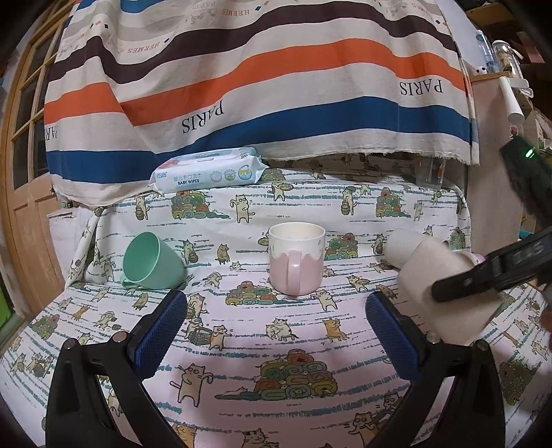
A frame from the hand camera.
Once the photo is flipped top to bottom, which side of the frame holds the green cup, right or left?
left
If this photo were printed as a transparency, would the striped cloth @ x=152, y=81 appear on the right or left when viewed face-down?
right
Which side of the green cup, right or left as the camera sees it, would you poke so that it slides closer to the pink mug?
left
